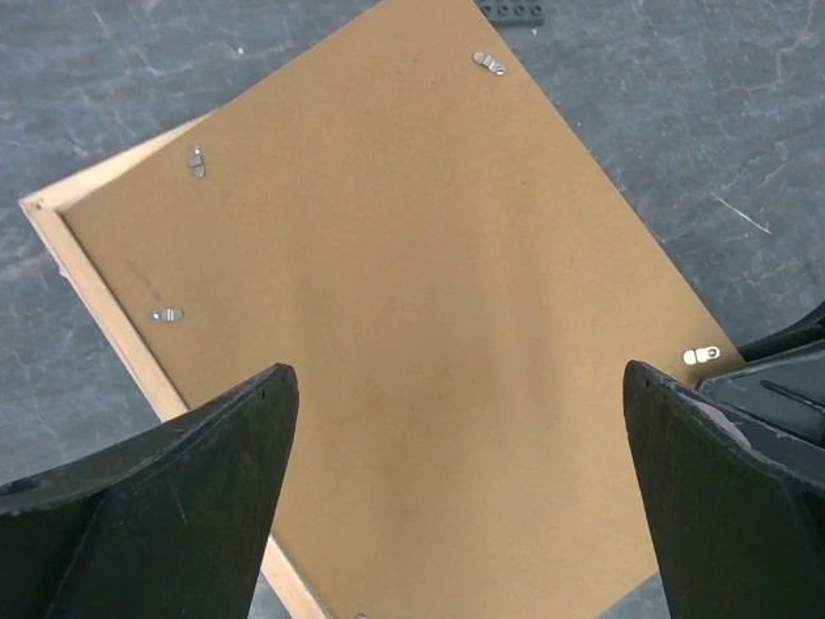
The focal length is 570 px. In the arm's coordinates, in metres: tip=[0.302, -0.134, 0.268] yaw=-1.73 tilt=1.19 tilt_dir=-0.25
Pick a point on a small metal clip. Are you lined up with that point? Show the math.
Small metal clip: at (481, 56)
Where the gripper would land, going straight down: (376, 439)
Gap right in the picture ≈ 0.053 m
Gap up in the picture ≈ 0.248 m
Picture right, in the arm's axes = (cos(yaw), sin(yaw)) = (cos(-1.73), sin(-1.73)) = (-0.159, -0.987)
Picture up, in the arm's axes = (-sin(yaw), cos(yaw)) = (0.987, -0.159)
Move = gap right × picture right + gap up × picture up = 0.053 × (-0.159, -0.987) + 0.248 × (0.987, -0.159) = (0.236, -0.092) m
New position = tip + move = (0.302, -0.134) + (0.236, -0.092) = (0.538, -0.226) m
Distance to move = √(0.236² + (-0.092)²) = 0.253 m
Lined up (within 0.02 m)? 0.253 ≥ 0.02, so no
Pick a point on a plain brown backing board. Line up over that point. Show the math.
Plain brown backing board: at (404, 246)
Where the gripper would land, going straight down: (376, 439)
Gap right in the picture ≈ 0.011 m
Gap up in the picture ≈ 0.123 m
Picture right, in the arm's axes = (cos(yaw), sin(yaw)) = (cos(-1.73), sin(-1.73)) = (-0.159, -0.987)
Picture up, in the arm's axes = (-sin(yaw), cos(yaw)) = (0.987, -0.159)
Move = gap right × picture right + gap up × picture up = 0.011 × (-0.159, -0.987) + 0.123 × (0.987, -0.159) = (0.120, -0.030) m
New position = tip + move = (0.302, -0.134) + (0.120, -0.030) = (0.422, -0.164) m
Distance to move = √(0.120² + (-0.030)²) = 0.124 m
Lined up to begin with (within 0.02 m)? 0.124 ≥ 0.02, so no
